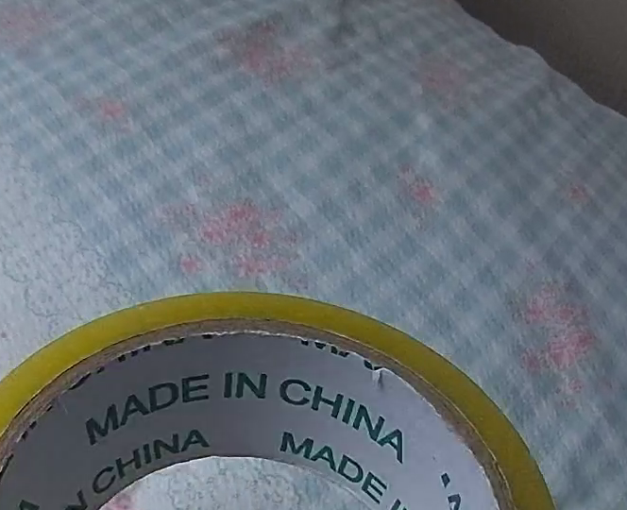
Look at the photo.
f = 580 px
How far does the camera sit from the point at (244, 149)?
Approximately 28.5 cm

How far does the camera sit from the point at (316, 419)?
Approximately 10.8 cm

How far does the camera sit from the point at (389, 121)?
Approximately 31.0 cm

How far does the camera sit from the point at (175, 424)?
Approximately 10.5 cm

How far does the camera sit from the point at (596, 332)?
Approximately 26.5 cm

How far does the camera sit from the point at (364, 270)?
Approximately 26.2 cm

